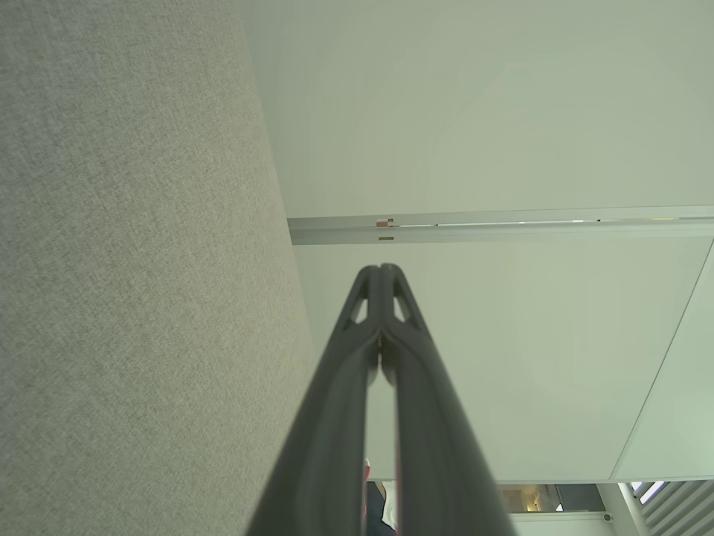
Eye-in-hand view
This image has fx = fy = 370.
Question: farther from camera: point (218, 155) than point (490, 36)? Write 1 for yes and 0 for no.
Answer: 0

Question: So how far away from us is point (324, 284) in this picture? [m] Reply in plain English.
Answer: Looks like 0.92 m.

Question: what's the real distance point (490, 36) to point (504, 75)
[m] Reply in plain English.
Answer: I get 0.07 m.

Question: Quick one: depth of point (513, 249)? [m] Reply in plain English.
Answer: I'd estimate 0.80 m.

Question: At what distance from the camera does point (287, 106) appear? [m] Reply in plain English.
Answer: 0.69 m.

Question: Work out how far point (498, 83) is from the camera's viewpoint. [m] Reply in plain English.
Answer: It's roughly 0.63 m from the lens.

